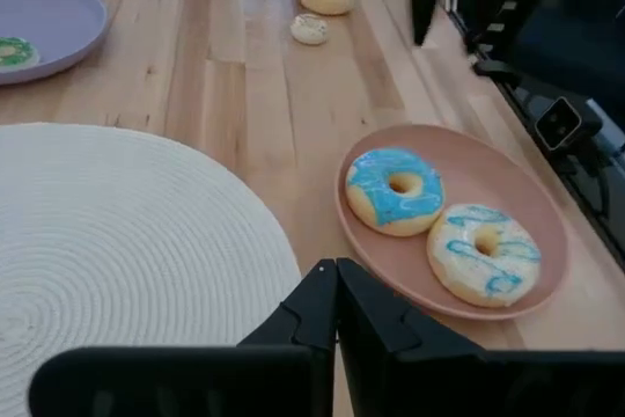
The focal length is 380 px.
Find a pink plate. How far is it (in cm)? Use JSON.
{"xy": [484, 180], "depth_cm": 35.8}
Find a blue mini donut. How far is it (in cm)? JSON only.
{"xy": [395, 183], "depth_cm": 30.9}
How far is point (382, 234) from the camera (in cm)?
29.5
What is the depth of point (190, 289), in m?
0.255
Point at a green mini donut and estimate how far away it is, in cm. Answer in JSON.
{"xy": [6, 53], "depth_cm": 35.1}
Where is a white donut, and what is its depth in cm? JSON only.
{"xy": [482, 248], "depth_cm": 28.6}
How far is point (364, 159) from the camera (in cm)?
31.2
